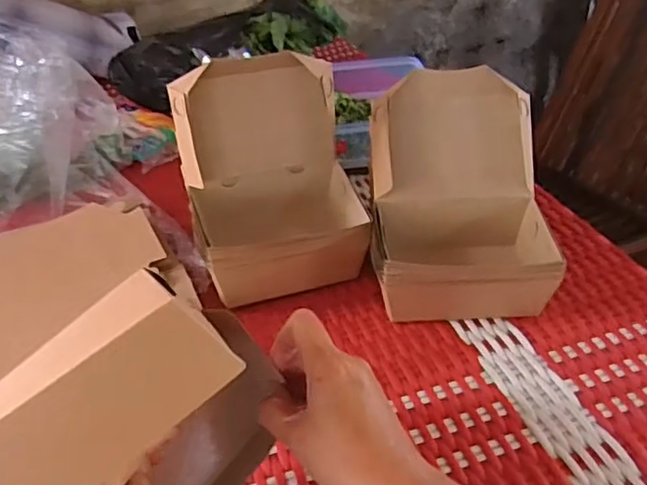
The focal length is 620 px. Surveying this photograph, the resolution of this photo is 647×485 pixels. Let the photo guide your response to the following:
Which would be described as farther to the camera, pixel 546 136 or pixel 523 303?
pixel 546 136

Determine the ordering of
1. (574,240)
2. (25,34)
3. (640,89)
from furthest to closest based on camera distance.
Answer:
(640,89), (25,34), (574,240)

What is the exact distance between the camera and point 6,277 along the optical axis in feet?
1.865

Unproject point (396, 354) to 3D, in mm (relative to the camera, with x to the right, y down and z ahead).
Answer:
(58, 90, 494)

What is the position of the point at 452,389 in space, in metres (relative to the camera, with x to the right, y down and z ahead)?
(0.097, 0.110, 0.462)

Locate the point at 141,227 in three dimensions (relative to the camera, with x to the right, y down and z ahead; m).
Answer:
(-0.175, -0.015, 0.598)

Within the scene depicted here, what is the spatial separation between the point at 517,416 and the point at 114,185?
51.0cm

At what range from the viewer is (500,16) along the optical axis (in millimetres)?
1506

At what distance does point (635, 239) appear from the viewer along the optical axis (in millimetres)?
1152

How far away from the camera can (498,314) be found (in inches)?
20.49

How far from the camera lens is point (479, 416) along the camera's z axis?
17.35 inches

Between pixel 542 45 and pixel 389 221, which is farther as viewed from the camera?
pixel 542 45

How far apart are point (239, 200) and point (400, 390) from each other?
23.5 centimetres

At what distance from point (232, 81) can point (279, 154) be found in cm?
8.6

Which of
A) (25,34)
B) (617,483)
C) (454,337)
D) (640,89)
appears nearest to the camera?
(617,483)

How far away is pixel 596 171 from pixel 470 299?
2.875ft

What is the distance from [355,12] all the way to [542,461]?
1.169 metres

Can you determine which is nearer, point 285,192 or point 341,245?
point 341,245

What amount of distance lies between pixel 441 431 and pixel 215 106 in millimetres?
311

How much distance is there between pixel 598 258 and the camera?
22.24 inches

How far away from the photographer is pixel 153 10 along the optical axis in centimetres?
121.8

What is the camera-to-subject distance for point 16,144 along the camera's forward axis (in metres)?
0.721

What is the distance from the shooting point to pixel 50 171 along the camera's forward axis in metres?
0.722
